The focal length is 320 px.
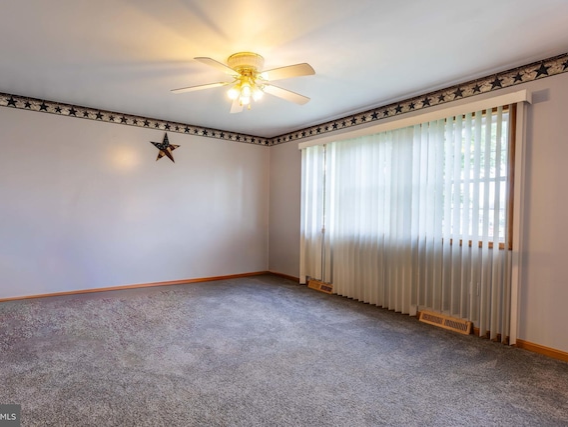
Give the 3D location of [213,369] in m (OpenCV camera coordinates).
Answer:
(-0.53, 1.15, 2.37)

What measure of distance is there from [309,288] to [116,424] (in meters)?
3.53

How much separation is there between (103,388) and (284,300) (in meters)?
2.53

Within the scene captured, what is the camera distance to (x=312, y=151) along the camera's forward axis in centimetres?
504

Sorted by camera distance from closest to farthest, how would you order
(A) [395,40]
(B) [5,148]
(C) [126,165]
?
(A) [395,40]
(B) [5,148]
(C) [126,165]

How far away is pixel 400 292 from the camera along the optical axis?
3881 millimetres

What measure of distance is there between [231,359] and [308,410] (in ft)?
2.75

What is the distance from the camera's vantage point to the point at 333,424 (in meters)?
1.81

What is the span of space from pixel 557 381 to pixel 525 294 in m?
0.79

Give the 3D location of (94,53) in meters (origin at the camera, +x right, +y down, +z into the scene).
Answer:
(-1.67, -1.40, 2.78)

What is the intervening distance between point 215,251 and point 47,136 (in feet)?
9.52

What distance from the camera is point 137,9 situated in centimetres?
215

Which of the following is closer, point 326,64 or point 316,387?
point 316,387

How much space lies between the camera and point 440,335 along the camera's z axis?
3211 millimetres

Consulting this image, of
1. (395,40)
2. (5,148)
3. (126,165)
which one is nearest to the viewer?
(395,40)

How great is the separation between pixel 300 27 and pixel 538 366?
125 inches

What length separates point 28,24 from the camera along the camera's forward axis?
2.33 metres

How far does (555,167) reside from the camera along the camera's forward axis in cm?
285

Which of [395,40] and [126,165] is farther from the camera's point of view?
[126,165]

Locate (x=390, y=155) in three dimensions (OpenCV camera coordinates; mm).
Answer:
(1290, -703, 3995)

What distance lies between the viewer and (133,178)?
4.74m

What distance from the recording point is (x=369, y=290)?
4.21 m
